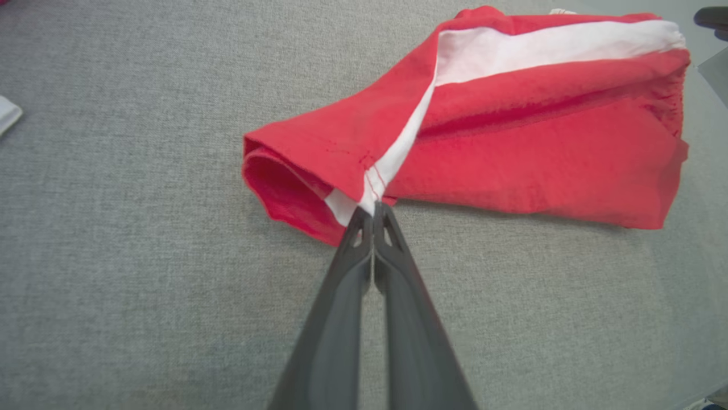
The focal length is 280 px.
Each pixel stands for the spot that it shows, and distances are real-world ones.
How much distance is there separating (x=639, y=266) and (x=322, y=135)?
24.4 centimetres

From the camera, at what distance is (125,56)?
0.141m

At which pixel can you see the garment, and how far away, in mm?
(540,148), 163 mm

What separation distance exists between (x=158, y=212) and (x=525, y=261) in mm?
196

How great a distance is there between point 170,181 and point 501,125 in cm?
17.6

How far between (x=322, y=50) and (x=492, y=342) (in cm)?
20.0

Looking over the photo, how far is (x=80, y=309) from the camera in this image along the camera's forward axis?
0.103 meters

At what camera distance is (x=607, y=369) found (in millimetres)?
167

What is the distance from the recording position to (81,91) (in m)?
0.129

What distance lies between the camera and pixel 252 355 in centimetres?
11.6

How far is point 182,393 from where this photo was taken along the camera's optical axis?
10.6 centimetres

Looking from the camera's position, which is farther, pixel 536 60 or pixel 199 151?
pixel 536 60

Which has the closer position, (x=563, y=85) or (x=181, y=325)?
(x=181, y=325)

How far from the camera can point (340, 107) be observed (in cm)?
12.5

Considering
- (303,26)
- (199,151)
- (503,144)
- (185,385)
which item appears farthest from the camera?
(303,26)

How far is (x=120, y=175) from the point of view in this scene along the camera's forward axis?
0.121 m

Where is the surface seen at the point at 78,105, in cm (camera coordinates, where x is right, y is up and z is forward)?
(-13.7, 4.4, 12.6)

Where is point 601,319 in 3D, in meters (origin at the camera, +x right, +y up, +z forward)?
(0.153, -0.079, 0.171)
